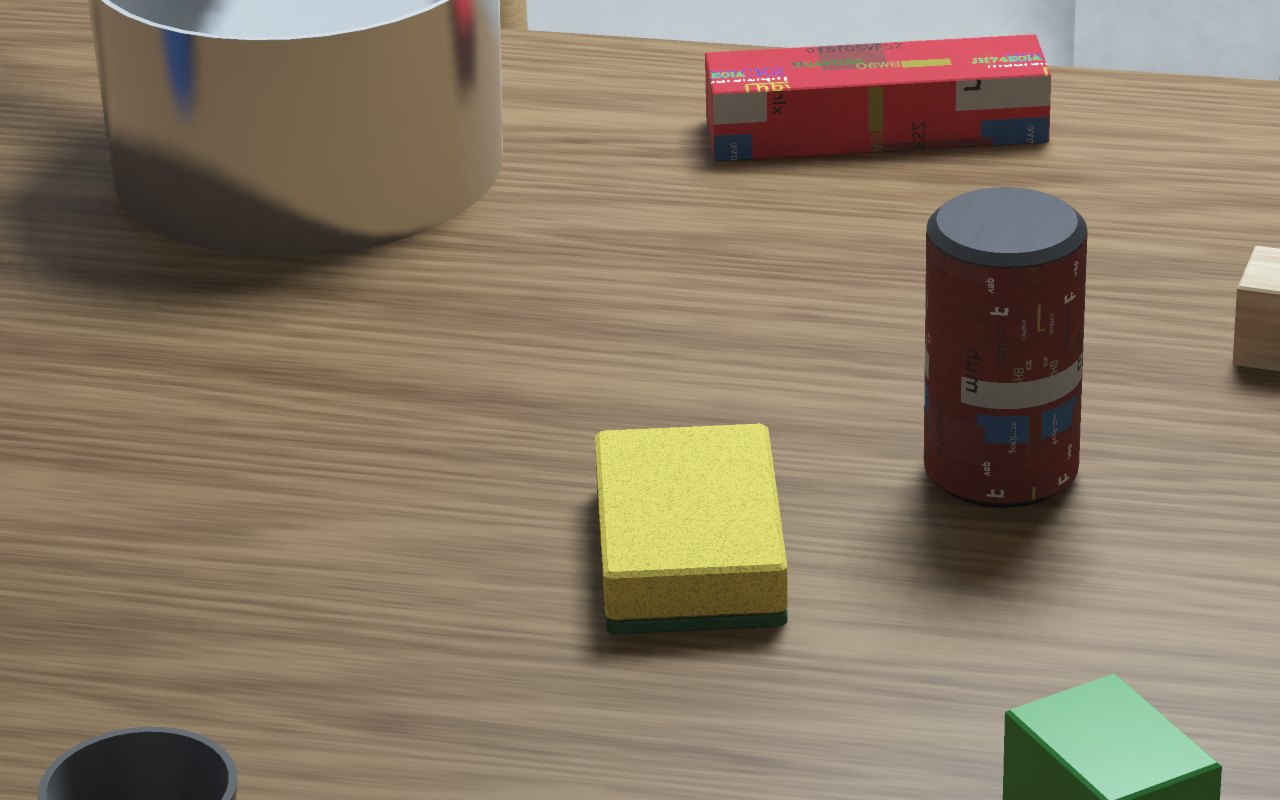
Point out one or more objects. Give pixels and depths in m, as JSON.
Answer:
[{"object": "sponge", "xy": [690, 529], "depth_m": 1.551}]

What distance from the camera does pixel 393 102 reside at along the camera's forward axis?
1.796m

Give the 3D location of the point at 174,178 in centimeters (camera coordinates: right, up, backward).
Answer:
(-22.1, 10.5, -182.0)

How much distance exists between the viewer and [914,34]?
11.250ft

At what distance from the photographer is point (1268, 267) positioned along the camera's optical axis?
1.703 metres

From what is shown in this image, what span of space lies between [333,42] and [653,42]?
291 millimetres

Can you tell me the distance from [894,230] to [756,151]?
10.0cm

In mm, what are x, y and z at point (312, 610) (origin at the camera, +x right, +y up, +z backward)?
(-133, -86, -1561)

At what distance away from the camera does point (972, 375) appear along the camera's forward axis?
5.186ft

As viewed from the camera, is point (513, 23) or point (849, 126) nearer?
point (849, 126)

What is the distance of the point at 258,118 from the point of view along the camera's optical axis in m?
1.784

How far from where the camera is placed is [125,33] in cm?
179.6

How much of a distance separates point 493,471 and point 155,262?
258 mm

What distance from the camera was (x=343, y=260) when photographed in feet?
5.967

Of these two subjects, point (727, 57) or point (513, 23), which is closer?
point (727, 57)

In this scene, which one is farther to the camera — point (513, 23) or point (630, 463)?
point (513, 23)

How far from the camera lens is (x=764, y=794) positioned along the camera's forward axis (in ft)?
4.741

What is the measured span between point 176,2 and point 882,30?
1.574 meters
